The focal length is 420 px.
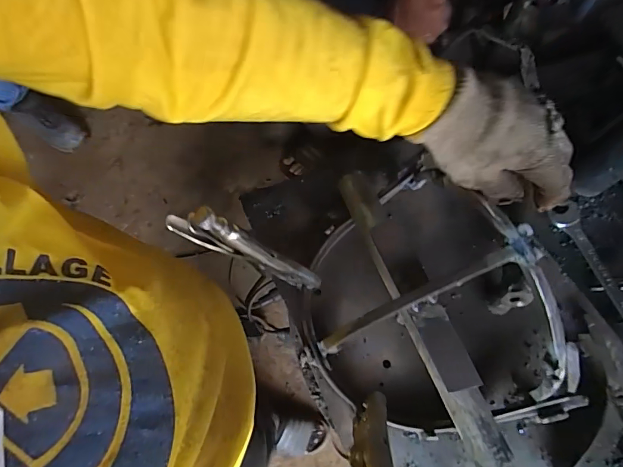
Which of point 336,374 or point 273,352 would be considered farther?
point 273,352

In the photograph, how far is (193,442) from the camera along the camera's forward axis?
25.0 centimetres

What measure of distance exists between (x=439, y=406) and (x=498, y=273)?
0.141 meters

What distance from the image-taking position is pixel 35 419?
0.631 feet

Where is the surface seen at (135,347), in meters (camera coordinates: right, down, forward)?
(-0.101, 0.066, 0.240)

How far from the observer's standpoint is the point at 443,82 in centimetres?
30.2

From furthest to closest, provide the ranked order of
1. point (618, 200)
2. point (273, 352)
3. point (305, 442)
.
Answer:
point (273, 352), point (305, 442), point (618, 200)

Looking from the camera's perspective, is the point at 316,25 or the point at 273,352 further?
the point at 273,352

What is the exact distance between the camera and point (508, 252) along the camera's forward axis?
0.321 meters

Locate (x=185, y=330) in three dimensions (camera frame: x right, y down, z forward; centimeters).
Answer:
(-8.2, 6.3, 27.0)

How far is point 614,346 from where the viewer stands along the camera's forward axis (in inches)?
16.40

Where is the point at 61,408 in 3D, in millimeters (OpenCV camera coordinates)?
(-121, 85, 202)

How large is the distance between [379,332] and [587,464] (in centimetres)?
21.7

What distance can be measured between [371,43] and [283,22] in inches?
2.56

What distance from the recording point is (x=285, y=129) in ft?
4.286

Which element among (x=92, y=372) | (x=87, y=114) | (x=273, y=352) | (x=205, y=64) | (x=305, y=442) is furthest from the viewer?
(x=87, y=114)

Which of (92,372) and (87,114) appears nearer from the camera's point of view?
(92,372)

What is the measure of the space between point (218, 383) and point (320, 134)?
109.3cm

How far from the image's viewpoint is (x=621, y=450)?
0.382 meters

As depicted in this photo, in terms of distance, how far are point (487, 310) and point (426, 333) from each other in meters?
0.137

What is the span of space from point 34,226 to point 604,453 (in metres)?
0.493

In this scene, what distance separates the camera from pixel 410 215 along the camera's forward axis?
463mm

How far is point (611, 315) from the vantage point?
446 millimetres
